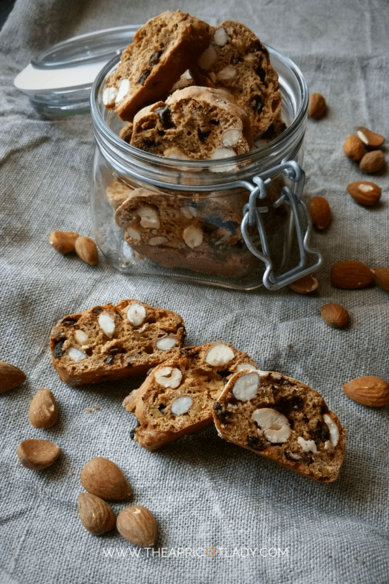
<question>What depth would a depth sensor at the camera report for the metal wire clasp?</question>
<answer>~40.6 cm.</answer>
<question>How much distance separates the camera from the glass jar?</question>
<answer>~41.2 cm.</answer>
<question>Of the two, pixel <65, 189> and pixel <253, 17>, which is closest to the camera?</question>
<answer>Pixel <65, 189>.</answer>
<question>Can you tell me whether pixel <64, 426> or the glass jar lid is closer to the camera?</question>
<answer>Pixel <64, 426>.</answer>
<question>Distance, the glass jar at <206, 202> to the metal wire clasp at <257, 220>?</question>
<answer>~2.7 cm.</answer>
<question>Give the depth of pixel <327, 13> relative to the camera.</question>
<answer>~59.9 cm.</answer>
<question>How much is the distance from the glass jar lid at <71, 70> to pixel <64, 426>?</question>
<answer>~23.8 cm.</answer>
